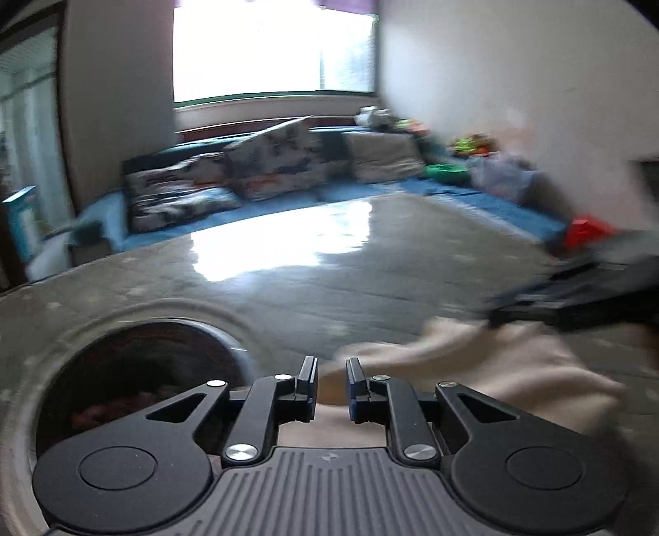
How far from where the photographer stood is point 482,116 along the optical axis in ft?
6.209

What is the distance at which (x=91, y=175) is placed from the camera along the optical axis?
1417 mm

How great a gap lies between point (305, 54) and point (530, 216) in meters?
2.450

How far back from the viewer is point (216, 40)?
73.62 inches

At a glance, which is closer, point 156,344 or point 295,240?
point 156,344

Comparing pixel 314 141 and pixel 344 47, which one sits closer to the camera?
pixel 314 141

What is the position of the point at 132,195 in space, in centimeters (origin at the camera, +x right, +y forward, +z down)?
(-117.3, 145.5, -55.4)

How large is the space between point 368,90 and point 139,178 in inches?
98.30

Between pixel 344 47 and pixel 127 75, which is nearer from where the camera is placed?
pixel 127 75

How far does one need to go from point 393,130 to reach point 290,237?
226.4cm

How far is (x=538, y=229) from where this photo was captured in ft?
4.500

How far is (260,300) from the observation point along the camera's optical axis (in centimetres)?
32.7

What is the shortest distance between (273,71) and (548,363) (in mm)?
3036

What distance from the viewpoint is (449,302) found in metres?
0.325

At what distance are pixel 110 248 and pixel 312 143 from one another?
1.438 m

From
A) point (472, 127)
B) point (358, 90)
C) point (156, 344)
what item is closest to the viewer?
point (156, 344)

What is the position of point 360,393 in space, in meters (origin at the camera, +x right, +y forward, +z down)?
(0.010, 0.106, 0.038)

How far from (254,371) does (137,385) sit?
4.38 inches

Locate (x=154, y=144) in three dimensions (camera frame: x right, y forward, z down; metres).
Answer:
(-1.153, 1.579, -0.939)

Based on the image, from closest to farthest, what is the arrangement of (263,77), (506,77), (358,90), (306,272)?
(306,272) < (506,77) < (263,77) < (358,90)

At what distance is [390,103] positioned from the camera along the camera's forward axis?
2.698m

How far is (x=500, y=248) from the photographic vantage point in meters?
0.443

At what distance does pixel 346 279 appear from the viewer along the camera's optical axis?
36.1cm
